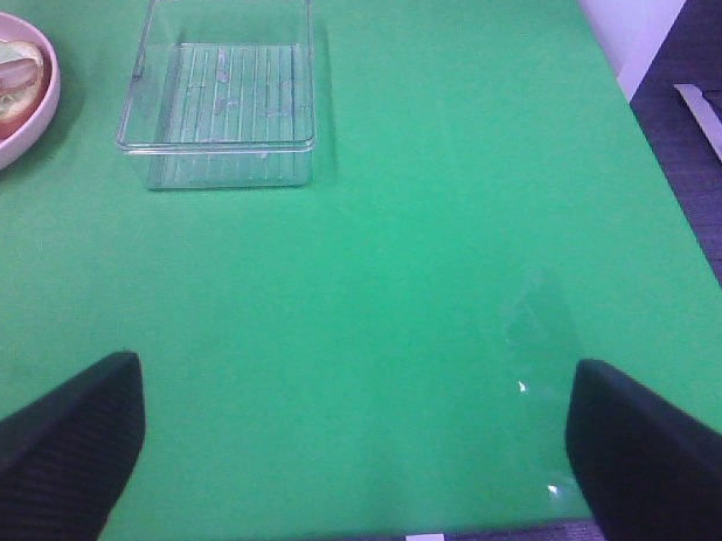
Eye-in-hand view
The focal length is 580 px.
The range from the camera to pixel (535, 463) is 33.1 cm.
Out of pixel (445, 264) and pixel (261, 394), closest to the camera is pixel (261, 394).
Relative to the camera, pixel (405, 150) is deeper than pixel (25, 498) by 37.8 cm.
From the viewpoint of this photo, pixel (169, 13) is 50.3 cm away.
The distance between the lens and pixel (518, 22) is 55.8 cm.
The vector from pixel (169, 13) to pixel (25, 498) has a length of 50.9 cm.
